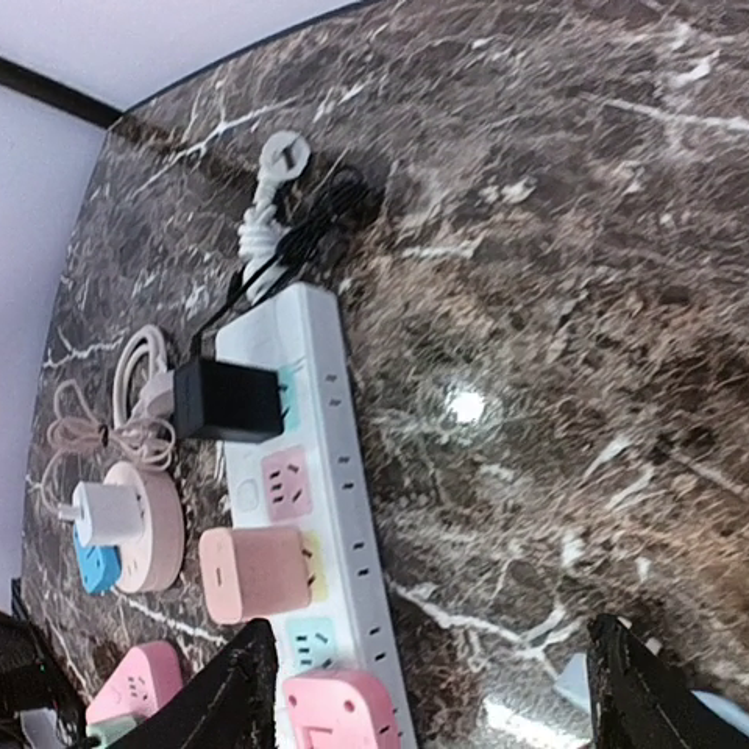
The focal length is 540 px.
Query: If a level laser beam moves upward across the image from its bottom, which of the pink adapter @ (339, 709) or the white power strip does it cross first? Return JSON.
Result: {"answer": "the pink adapter"}
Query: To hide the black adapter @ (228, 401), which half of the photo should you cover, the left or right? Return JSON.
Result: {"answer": "left"}
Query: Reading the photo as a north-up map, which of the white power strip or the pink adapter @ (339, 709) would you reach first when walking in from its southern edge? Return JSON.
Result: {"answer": "the pink adapter"}
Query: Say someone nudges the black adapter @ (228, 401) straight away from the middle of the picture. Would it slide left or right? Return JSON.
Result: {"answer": "left"}
